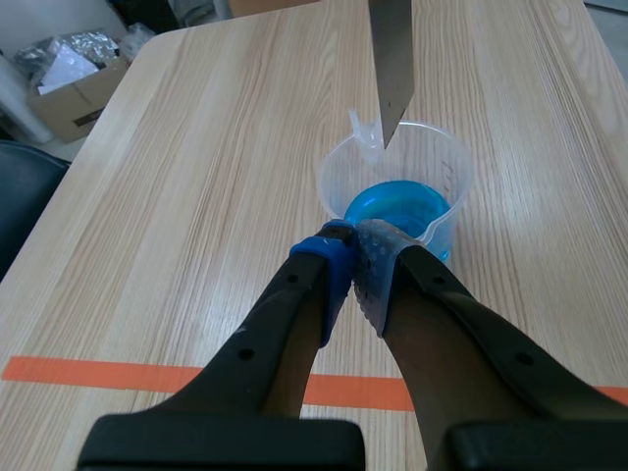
> The blue solution and the surface at x=192, y=127: which is further from the camera?
surface at x=192, y=127
> How long would a straight line from the surface at x=447, y=123 to the surface at x=444, y=392 be? I need it in millimeters. Leave out the unit.
345
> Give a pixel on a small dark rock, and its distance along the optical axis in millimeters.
Not in frame.
